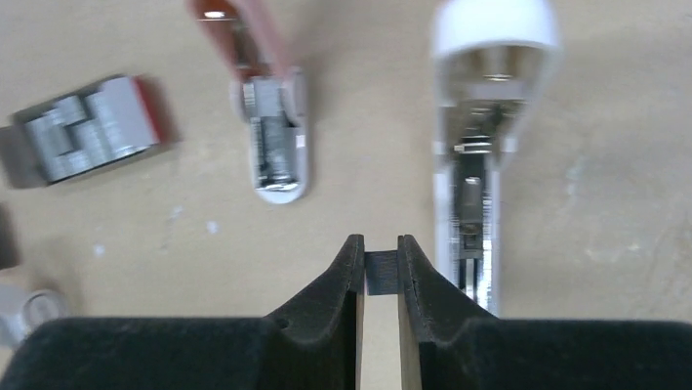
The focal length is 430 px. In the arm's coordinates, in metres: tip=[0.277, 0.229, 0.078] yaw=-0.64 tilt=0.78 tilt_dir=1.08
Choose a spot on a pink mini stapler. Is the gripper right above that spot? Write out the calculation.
Pink mini stapler: at (267, 100)
Spot straight below the gripper: (403, 213)
Error right in the picture ~ -0.058 m
Error up in the picture ~ 0.055 m
Picture right, in the arm's axes = (cos(yaw), sin(yaw)) = (cos(-0.64), sin(-0.64)) = (0.802, -0.597)
Picture up, in the arm's axes = (-sin(yaw), cos(yaw)) = (0.597, 0.802)
Move = error right * picture right + error up * picture up = -0.058 * (0.802, -0.597) + 0.055 * (0.597, 0.802) = (-0.014, 0.079) m
New position = tip + move = (0.277, 0.229) + (-0.014, 0.079) = (0.263, 0.308) m
Distance to move = sqrt((-0.014)**2 + 0.079**2) = 0.080 m
Lined up (within 0.02 m)? 0.080 >= 0.02, so no
